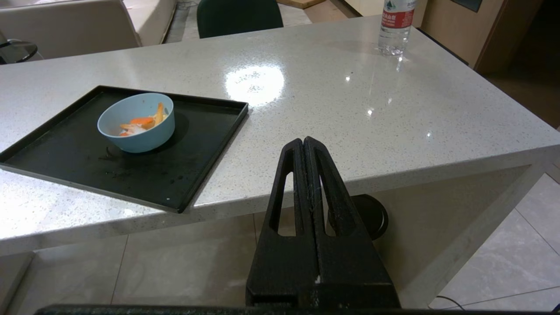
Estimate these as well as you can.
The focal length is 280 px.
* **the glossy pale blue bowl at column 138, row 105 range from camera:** 50.5 cm.
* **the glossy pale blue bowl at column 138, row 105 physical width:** 11.5 cm.
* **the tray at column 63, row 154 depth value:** 47.9 cm.
